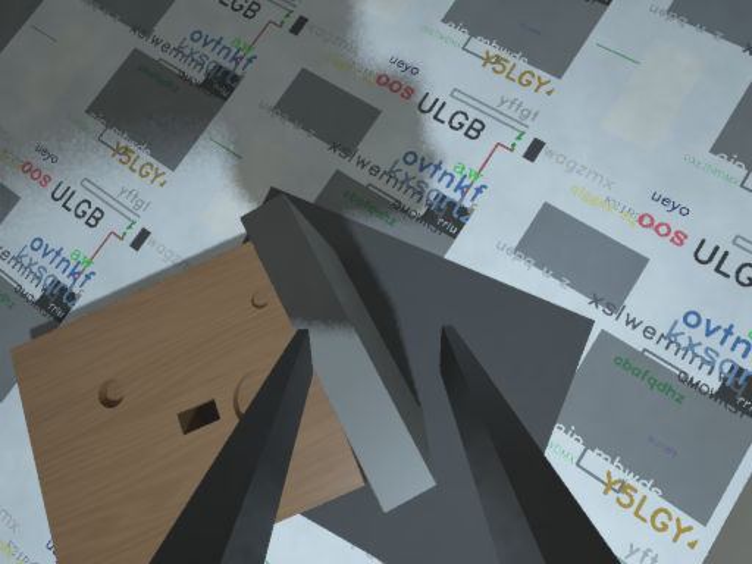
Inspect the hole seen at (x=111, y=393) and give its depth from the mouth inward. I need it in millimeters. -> 7 mm
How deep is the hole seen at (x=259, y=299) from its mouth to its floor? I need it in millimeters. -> 4 mm
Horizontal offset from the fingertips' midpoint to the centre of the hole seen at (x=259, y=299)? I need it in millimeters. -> 96 mm
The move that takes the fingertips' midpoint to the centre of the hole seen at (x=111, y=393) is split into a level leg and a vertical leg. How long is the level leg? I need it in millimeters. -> 199 mm
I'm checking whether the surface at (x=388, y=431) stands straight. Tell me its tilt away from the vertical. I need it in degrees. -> 90 degrees
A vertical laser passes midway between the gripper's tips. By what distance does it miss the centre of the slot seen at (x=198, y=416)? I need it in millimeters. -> 140 mm
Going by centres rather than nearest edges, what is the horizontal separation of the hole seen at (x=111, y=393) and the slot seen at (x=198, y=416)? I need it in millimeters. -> 67 mm
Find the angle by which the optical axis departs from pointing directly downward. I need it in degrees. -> 10 degrees
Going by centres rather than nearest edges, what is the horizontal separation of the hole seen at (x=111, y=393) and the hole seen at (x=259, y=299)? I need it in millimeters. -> 122 mm
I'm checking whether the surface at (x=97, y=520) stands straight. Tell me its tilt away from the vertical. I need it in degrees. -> 90 degrees
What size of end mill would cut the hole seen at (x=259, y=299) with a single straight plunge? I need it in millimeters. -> 12 mm
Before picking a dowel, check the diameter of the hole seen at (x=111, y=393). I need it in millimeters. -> 20 mm
